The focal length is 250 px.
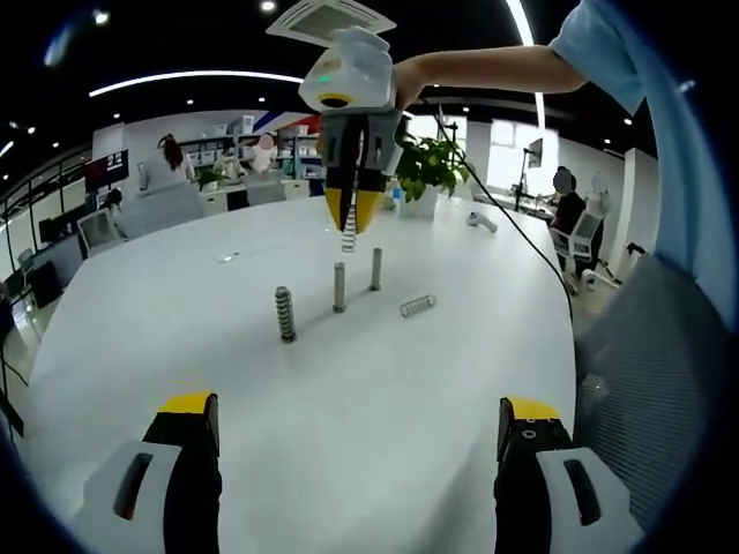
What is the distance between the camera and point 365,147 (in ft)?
0.671

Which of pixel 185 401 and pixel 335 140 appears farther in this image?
pixel 335 140

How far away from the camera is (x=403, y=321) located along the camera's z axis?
0.913ft

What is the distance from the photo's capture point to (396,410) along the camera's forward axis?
0.559 ft

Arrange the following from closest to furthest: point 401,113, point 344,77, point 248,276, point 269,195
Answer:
point 344,77 < point 401,113 < point 248,276 < point 269,195

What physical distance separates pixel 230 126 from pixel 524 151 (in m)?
5.892

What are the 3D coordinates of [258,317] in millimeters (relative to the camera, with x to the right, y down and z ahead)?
(-125, 37, 268)

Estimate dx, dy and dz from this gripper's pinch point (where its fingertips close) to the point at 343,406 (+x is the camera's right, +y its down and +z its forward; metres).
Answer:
(-0.019, 0.034, 0.056)

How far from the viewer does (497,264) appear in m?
0.464

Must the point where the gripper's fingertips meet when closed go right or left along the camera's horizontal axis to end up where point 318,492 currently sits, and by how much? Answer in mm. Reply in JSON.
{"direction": "left", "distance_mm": 31}

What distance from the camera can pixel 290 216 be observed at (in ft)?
2.599

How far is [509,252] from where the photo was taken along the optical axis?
55.9 cm

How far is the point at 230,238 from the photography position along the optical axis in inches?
22.07

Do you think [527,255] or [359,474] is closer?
[359,474]

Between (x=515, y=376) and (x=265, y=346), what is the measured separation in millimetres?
252

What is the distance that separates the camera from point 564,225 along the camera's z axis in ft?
6.255

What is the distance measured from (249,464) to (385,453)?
0.093 metres

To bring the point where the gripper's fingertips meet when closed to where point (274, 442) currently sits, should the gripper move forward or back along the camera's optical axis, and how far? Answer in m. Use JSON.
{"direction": "forward", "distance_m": 0.021}

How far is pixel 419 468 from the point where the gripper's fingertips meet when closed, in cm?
7.0

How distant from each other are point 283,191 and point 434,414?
2.631m

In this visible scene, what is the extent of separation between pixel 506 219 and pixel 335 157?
45.79 inches

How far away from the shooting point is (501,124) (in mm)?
4001

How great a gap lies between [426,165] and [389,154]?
2.047 ft

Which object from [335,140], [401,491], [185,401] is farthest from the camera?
[335,140]

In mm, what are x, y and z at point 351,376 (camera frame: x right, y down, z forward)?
(-11, 78, 200)

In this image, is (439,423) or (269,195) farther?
(269,195)

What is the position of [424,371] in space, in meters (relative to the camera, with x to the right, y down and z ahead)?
(0.055, 0.077, 0.209)
